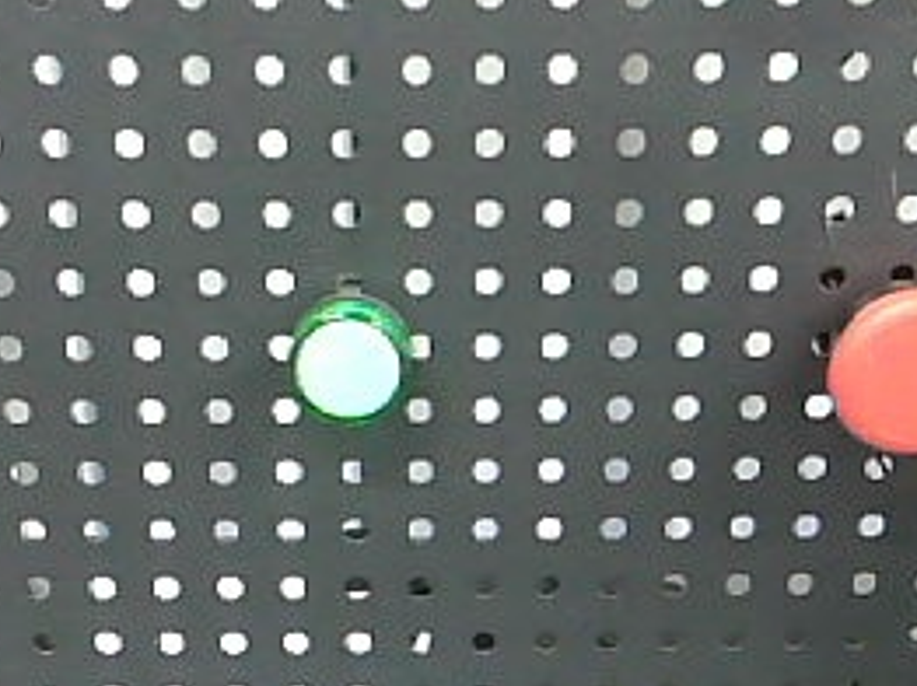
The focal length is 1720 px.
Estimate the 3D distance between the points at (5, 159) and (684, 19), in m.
0.151
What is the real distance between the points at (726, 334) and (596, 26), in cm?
7.6
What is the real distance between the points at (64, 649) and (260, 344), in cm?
9.6
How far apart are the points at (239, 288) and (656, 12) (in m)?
0.110
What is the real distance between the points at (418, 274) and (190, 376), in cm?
5.9
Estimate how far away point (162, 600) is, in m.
0.430
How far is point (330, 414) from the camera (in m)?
0.394
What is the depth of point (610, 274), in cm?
39.2
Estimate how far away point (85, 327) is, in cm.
39.5
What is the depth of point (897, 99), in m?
0.377
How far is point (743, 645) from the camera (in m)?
0.434
